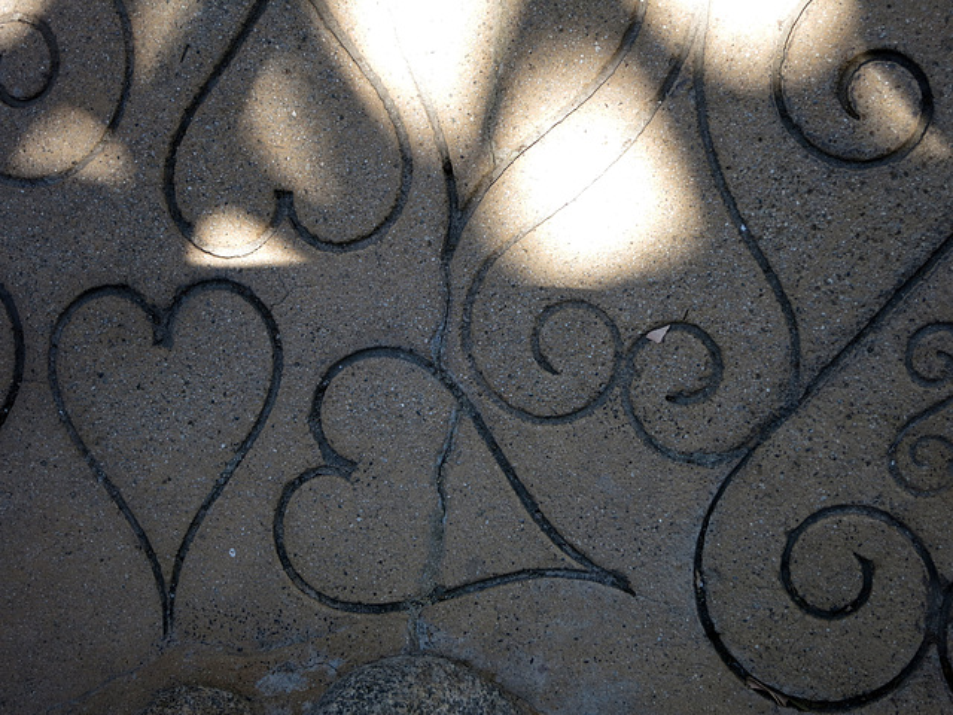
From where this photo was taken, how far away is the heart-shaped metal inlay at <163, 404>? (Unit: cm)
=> about 82.7 cm
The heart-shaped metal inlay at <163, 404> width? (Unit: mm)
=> about 180 mm
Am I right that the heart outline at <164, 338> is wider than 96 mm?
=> yes
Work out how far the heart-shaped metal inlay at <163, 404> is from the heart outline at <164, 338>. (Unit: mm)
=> about 55 mm
